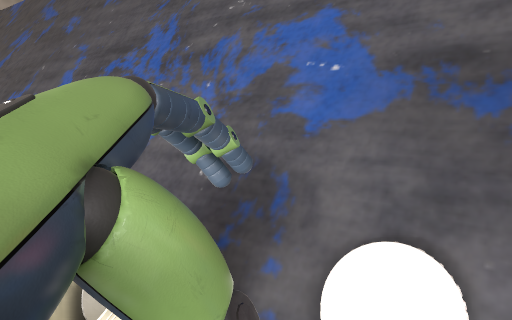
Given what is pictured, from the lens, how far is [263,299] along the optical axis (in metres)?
0.324

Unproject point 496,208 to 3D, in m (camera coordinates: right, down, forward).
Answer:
(0.180, 0.036, 0.269)

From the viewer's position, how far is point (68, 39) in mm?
972

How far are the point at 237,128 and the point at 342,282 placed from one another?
23.9 cm

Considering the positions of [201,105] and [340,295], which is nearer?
[201,105]

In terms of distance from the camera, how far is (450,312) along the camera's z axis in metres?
0.239

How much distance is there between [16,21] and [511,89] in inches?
65.53

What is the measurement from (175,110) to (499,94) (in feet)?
0.976

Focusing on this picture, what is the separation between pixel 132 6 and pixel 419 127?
0.768m

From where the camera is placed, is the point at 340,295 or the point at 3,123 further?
the point at 340,295

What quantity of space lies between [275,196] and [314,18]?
0.874 ft

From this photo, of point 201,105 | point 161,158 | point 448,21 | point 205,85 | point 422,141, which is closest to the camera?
point 201,105

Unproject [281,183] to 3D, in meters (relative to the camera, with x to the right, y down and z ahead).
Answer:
(0.027, 0.025, 0.379)

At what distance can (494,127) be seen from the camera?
0.981ft

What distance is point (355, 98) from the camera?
387 millimetres

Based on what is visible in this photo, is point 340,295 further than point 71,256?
Yes

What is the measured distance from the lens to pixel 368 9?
0.446 m

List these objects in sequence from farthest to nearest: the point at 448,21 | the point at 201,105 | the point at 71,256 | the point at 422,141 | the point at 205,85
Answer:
the point at 205,85
the point at 448,21
the point at 422,141
the point at 201,105
the point at 71,256

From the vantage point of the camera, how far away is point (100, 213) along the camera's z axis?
0.074 m

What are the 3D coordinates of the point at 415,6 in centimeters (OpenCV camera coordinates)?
(18.3, -17.6, 41.0)

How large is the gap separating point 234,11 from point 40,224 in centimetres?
60.7

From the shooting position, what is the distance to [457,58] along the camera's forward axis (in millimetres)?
349

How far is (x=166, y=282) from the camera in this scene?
0.267ft
